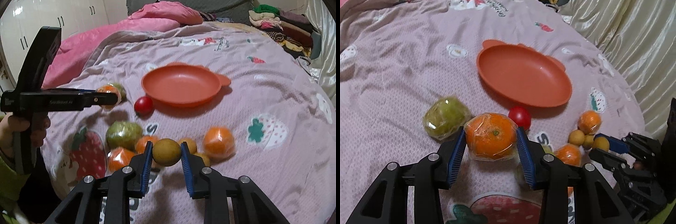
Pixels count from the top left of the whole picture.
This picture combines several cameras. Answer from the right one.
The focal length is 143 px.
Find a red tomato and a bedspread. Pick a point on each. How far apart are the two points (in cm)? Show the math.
Red tomato: pixel (520, 115), depth ≈ 16.4 cm
Bedspread: pixel (398, 78), depth ≈ 16.5 cm
Offset in the image plane ≈ 16.8 cm
Depth offset = 16.5 − 16.4 = 0.1 cm
Straight-line distance = √(offset in the image plane² + depth offset²) = √(16.8² + 0.1²) = 16.8 cm
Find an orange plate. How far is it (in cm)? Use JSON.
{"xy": [524, 78], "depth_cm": 23.0}
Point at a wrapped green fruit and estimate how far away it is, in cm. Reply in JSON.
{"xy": [445, 118], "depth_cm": 13.0}
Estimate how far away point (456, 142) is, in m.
0.09
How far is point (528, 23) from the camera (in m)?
0.37
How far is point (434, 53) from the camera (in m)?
0.20
